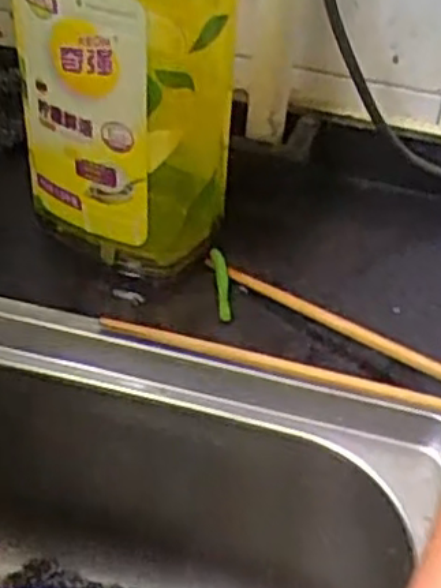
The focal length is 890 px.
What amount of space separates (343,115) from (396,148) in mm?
43

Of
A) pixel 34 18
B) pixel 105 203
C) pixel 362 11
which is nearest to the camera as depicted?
pixel 34 18

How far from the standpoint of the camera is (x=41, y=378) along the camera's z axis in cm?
49.3

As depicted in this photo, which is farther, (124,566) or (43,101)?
(124,566)

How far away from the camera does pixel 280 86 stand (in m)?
0.618

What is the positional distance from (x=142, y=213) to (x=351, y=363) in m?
0.144

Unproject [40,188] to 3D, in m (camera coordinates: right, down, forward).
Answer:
(-0.108, -0.063, 0.536)

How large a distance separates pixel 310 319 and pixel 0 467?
19.8cm

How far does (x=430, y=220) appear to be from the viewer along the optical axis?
1.940 ft

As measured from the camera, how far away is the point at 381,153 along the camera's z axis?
0.597 m

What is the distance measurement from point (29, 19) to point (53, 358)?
0.589 ft

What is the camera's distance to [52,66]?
46.4 cm

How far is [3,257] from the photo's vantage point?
0.632m

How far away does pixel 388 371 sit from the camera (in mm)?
489

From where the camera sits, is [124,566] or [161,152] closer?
[161,152]

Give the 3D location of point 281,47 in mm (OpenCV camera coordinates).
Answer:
(42, -171, 606)

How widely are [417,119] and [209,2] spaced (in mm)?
218

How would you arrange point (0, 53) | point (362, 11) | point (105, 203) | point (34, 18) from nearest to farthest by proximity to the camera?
point (34, 18)
point (105, 203)
point (362, 11)
point (0, 53)

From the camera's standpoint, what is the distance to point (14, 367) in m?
0.495

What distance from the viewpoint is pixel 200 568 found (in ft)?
1.798

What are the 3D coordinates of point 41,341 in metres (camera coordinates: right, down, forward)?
(-0.098, 0.026, 0.492)

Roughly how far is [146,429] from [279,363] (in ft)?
0.286
